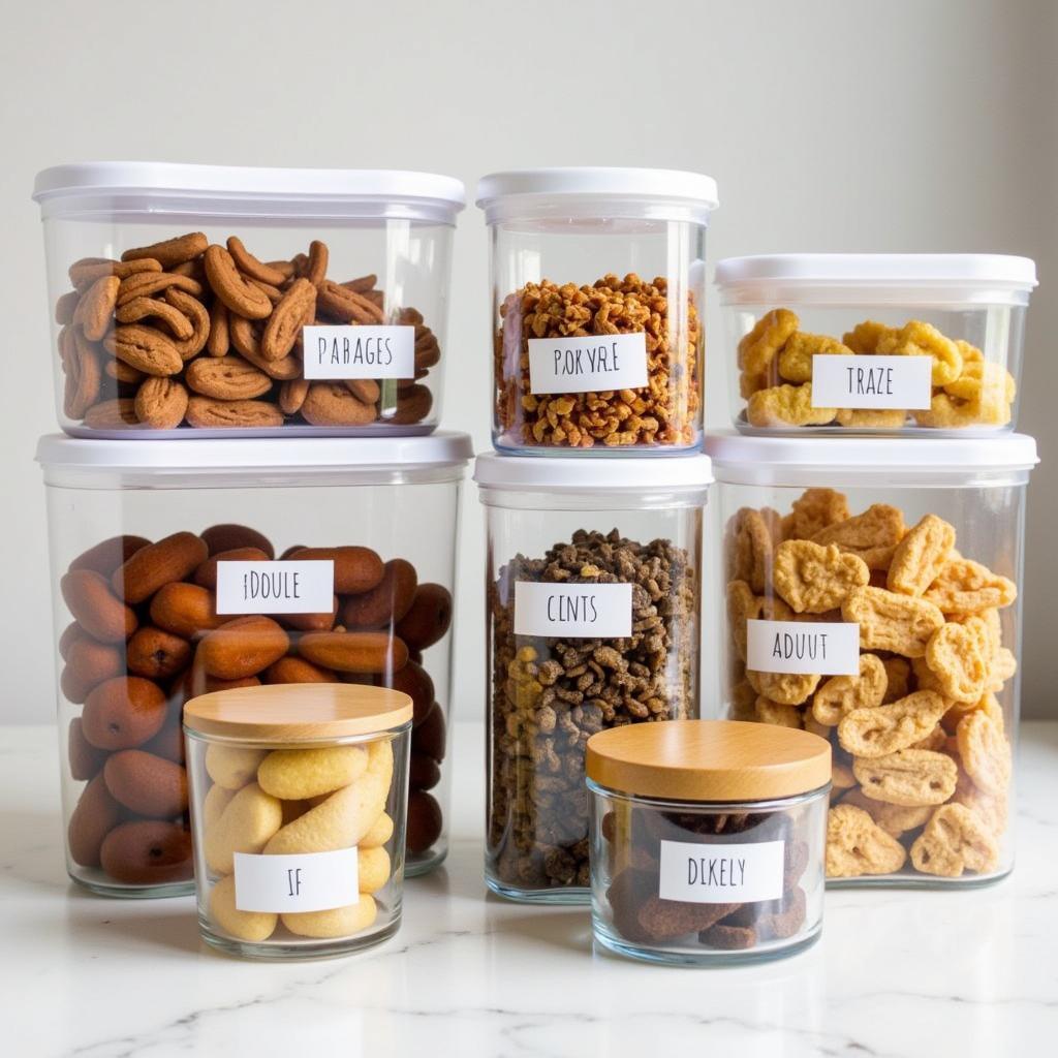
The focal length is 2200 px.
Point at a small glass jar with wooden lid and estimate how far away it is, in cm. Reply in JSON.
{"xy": [299, 817], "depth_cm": 88.9}
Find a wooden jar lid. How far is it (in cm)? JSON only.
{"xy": [708, 760], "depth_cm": 88.9}
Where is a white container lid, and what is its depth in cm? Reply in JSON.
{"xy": [246, 190], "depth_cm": 96.6}
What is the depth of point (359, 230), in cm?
99.0
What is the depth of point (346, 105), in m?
1.26
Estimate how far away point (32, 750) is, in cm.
125.3
